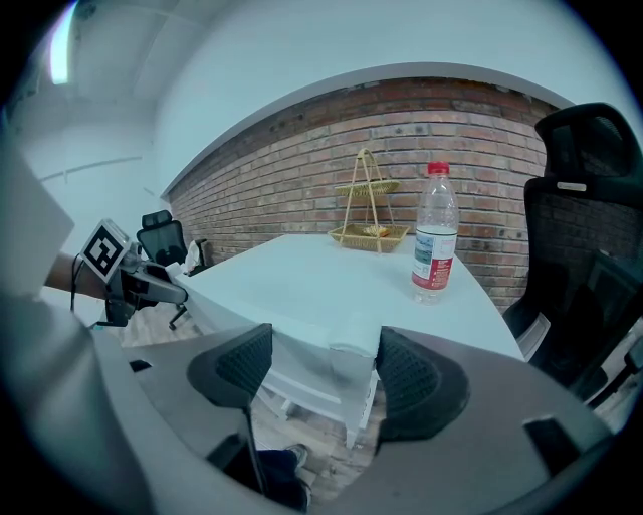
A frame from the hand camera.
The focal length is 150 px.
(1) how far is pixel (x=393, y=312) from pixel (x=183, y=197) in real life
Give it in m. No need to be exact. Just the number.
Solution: 2.25
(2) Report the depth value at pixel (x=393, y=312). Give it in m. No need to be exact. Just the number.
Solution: 0.22
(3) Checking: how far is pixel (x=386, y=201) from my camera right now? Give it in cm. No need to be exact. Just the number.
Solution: 61
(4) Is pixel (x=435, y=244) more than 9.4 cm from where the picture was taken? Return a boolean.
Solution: true
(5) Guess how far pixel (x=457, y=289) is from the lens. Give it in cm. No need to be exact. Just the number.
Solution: 24
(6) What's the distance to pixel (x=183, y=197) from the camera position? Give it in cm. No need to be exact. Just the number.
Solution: 139
